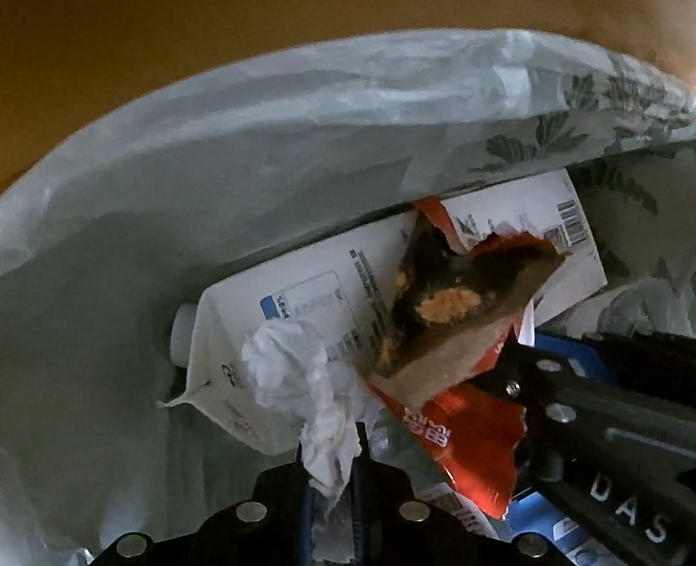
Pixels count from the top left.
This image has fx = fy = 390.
1. Which one's nearer, the surface at (493, 202) or the surface at (484, 405)?
The surface at (484, 405)
2. The surface at (549, 299) is how far from the surface at (454, 450)? Measure in mm. Roughly is fine.
77 millimetres
3. Can you tell how far the surface at (454, 450) is from the camera? Measure in mm. Roughly is fine.
115 millimetres
4. Which of the surface at (342, 552) or the surface at (569, 228) is the shorter distance from the camera?
The surface at (342, 552)
5. How far away does the surface at (651, 251) sit from the point where this was shot? Measure in mm. Roughly is fine.
141 millimetres
6. Tell me how far into the scene the surface at (549, 299) sits, measured from the camera. Measure in mm. Roughly is fine.
148 millimetres
7. What is the Euclidean distance between the surface at (569, 228) and the surface at (484, 405)? Measure in mm. Roughly is fine.
99 millimetres
